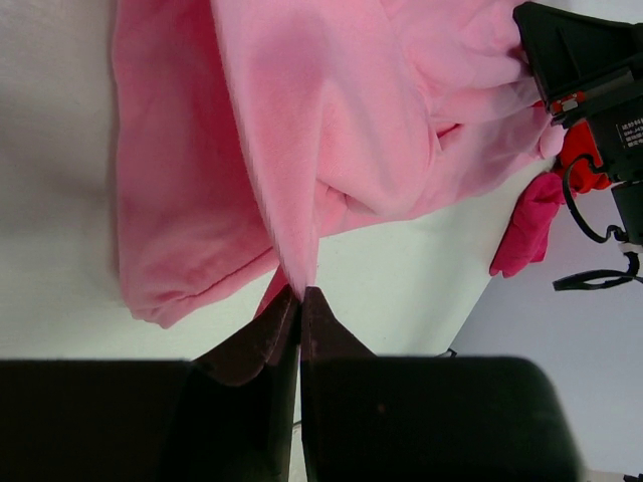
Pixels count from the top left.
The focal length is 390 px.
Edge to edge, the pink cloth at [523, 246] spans seven centimetres.
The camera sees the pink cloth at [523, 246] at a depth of sixty-four centimetres.
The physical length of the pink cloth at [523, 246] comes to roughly nineteen centimetres.
